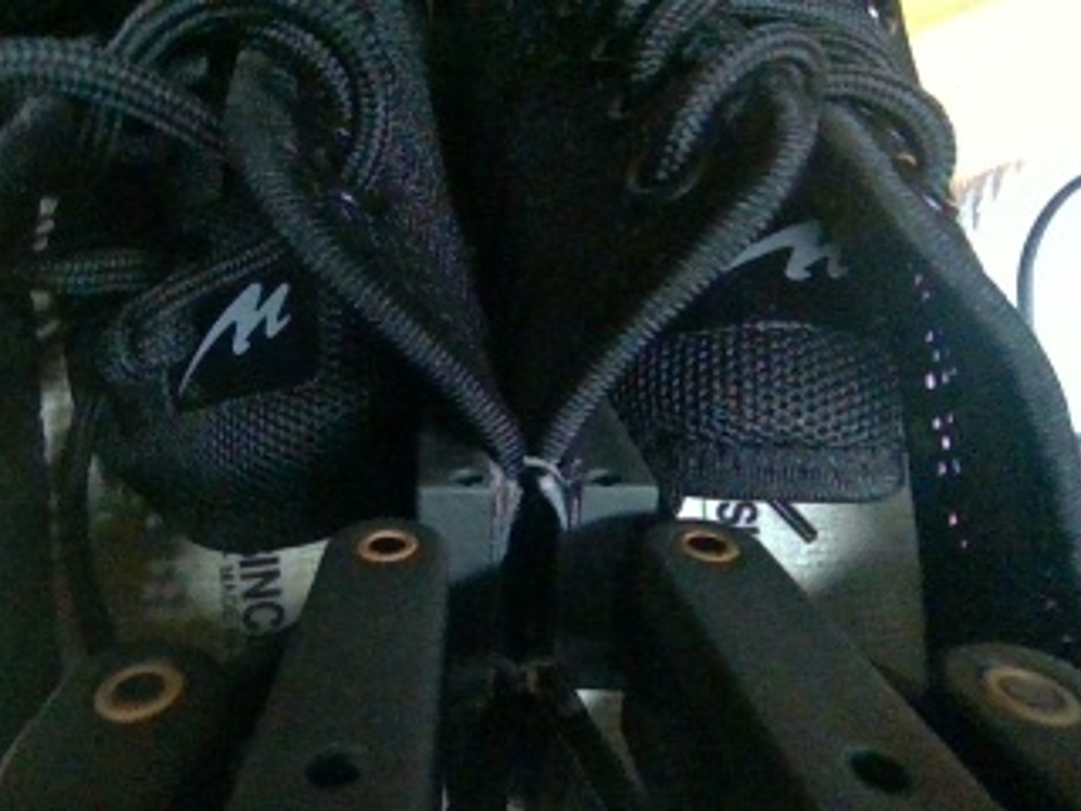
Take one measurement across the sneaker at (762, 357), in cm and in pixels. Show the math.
Physical size ≈ 5.6 cm
Endpoints: (521, 424), (993, 294)
Apparent size = √((993 - 521)² + (424 - 294)²) = 490 px
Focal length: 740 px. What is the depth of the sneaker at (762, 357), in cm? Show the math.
Depth = focal length · physical size / apparent size = 740 · 5.6 / 490 = 8.5 cm
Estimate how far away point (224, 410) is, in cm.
9.1
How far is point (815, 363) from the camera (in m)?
0.090
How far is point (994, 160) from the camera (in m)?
0.200
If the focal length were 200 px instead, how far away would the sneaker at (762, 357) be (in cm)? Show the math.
Depth = focal length · physical size / apparent size = 200 · 5.6 / 490 = 2.3 cm
